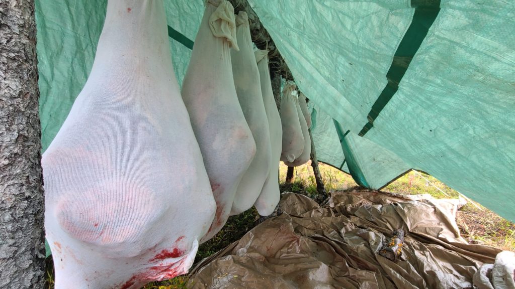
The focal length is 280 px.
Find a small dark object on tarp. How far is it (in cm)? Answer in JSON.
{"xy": [393, 246], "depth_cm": 145.5}
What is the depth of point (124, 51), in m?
0.561
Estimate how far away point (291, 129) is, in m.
1.280
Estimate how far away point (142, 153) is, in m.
0.521
